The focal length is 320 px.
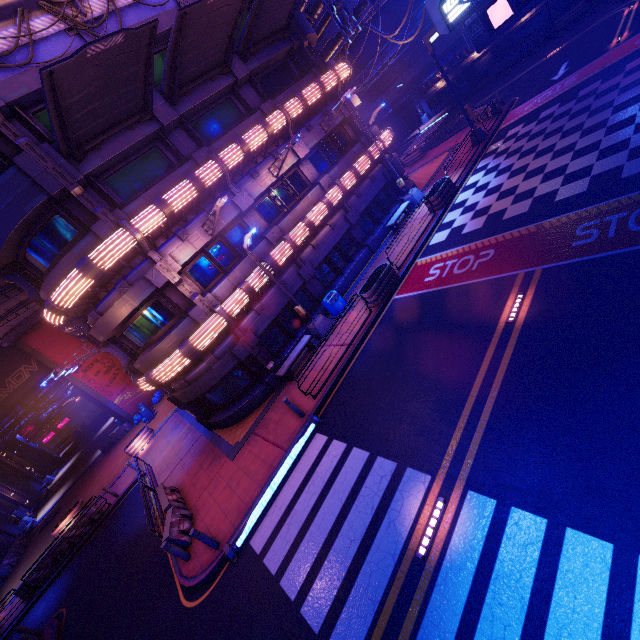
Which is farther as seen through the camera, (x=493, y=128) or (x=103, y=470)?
(x=103, y=470)

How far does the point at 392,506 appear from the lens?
7.38 m

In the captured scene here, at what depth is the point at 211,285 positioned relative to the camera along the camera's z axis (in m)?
15.0

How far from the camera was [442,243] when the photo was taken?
15203 millimetres

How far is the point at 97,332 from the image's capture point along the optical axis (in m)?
14.0

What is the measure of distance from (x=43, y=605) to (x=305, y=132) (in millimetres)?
28879

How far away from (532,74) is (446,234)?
21638 millimetres

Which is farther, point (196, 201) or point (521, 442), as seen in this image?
point (196, 201)

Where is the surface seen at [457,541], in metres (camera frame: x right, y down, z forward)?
(2.57, 4.15, 5.99)

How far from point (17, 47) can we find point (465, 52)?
4373cm

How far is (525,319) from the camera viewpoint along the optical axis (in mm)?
8617

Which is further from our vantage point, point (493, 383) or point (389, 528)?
point (493, 383)

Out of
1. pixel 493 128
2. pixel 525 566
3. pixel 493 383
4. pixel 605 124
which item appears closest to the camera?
pixel 525 566

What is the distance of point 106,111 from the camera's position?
11844 mm

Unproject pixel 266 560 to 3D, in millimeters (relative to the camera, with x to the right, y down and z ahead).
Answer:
(-1463, 6576, 8750)

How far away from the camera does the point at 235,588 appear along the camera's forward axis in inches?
346

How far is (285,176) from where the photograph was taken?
700 inches

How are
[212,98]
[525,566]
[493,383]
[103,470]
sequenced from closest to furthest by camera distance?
[525,566]
[493,383]
[212,98]
[103,470]

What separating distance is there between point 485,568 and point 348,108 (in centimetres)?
2248

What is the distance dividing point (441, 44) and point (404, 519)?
163 ft

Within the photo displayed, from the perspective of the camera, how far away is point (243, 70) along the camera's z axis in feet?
53.3

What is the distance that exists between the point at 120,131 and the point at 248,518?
15.5 m

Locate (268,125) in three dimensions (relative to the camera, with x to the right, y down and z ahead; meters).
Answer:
(-2.54, -9.61, 15.81)
